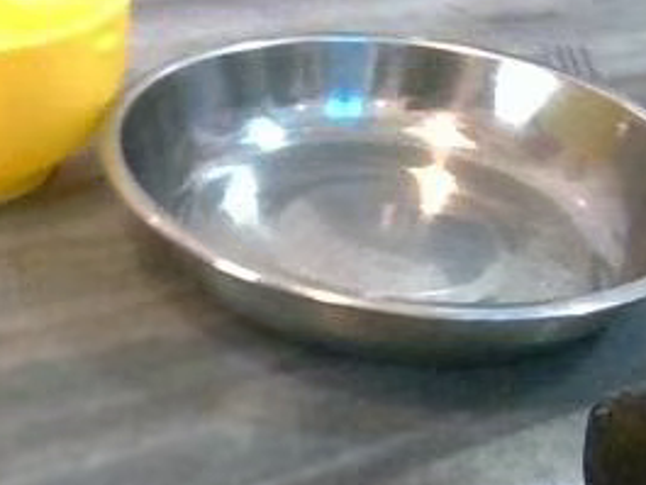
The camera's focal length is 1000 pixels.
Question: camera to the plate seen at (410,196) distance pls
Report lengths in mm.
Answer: 309 mm

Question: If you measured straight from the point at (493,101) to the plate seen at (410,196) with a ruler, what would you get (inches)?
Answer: 1.8 in

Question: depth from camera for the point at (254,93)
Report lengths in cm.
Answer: 31.5 cm

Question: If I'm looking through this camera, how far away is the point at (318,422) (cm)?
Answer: 22.4 cm

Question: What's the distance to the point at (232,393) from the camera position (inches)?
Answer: 9.0 in

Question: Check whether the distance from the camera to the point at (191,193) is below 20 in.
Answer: yes

